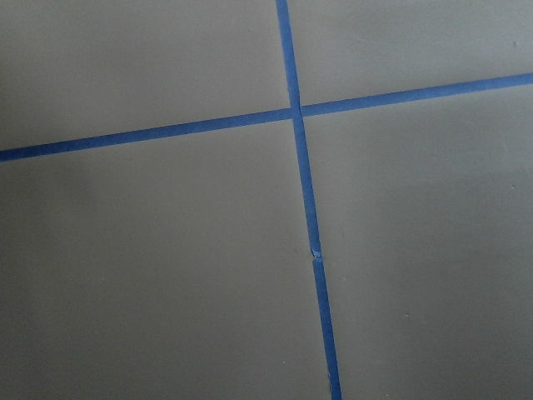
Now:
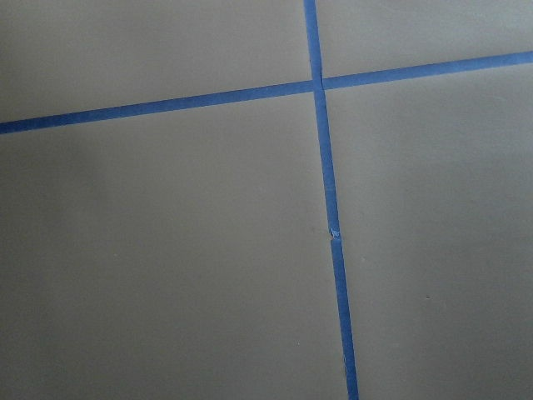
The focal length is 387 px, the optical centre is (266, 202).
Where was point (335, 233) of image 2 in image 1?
[316, 254]
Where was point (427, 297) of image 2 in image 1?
[407, 314]
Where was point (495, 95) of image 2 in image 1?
[466, 119]
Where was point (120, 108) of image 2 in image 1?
[107, 137]
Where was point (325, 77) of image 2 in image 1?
[303, 104]
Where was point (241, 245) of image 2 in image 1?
[226, 267]
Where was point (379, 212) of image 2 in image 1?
[358, 232]
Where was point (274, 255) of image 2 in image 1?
[258, 276]
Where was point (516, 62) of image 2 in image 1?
[484, 88]
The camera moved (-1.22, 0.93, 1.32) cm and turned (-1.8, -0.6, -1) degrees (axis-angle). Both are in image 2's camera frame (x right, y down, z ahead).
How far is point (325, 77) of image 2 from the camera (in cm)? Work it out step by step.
Match in image 1: (303, 104)
Lens distortion: small
Corrected for the turn = (303, 104) rotated by (1.8, 0.6, 1) degrees = (309, 92)
Disparity in x = 309 - 325 = -16 px
Pixels from centre = 309 - 266 = 43 px
Depth = (focal length · move right - pixels from centre · move ahead) / disparity = (387 · (-1.22) - 43 · 1.32) / (-16) = (-472.14 - 56.76) / (-16) = -528.9 / (-16) = 33.1 cm
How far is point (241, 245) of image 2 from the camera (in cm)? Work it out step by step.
Match in image 1: (226, 267)
Lens distortion: small
Corrected for the turn = (226, 267) rotated by (1.8, 0.6, 1) degrees = (229, 254)
Disparity in x = 229 - 241 = -12 px
Pixels from centre = 229 - 266 = -37 px
Depth = (focal length · move right - pixels from centre · move ahead) / disparity = (387 · (-1.22) - (-37) · 1.32) / (-12) = (-472.14 - (-48.84)) / (-12) = -423.3 / (-12) = 35.3 cm
